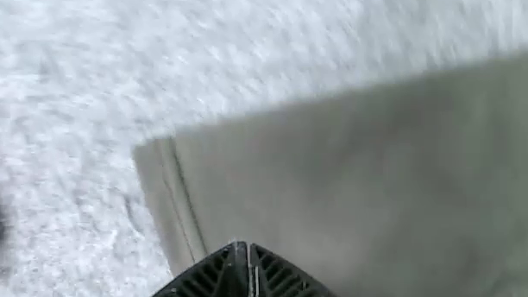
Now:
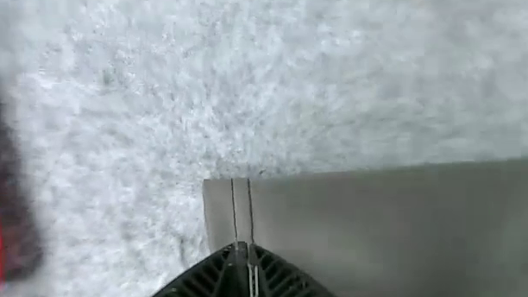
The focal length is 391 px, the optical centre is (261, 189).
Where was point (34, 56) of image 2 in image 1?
out of view
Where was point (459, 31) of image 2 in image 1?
out of view
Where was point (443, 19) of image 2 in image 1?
out of view
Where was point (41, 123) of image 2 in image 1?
out of view
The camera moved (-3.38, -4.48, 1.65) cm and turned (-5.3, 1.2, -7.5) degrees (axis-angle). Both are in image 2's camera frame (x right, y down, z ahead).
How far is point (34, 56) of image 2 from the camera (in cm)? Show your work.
In image 1: out of view, so can't triangulate
Depth by eye ≈ 16.4 cm
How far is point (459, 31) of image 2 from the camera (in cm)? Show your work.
In image 1: out of view, so can't triangulate
Depth by eye ≈ 16.6 cm
